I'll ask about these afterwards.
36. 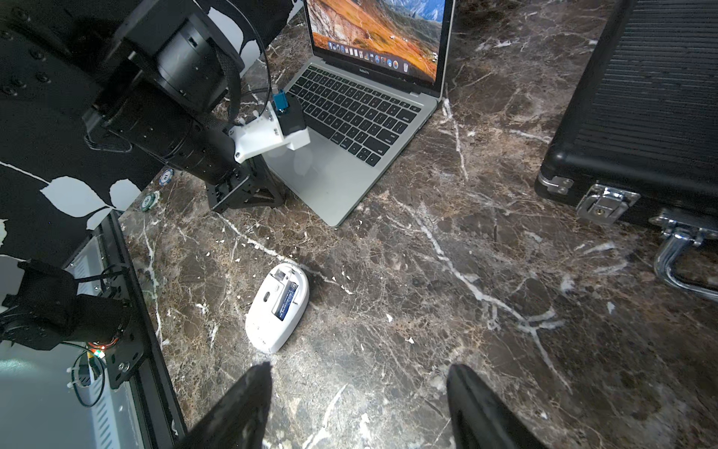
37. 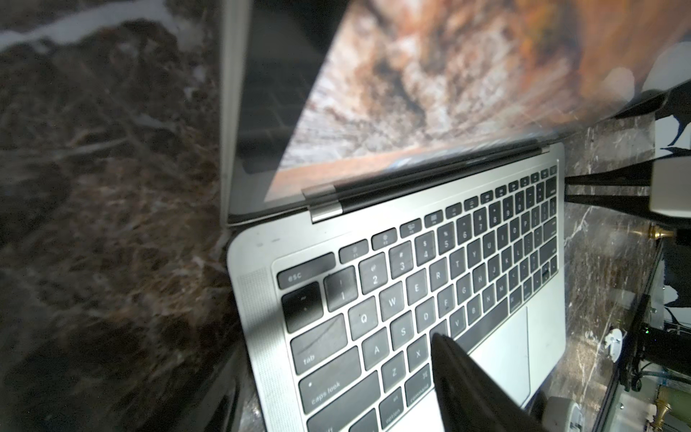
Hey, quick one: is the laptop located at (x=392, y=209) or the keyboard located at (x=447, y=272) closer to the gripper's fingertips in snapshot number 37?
laptop

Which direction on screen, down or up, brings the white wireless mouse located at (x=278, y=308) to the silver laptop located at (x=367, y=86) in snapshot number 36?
up

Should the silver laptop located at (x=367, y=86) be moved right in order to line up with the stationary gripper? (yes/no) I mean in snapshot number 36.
no

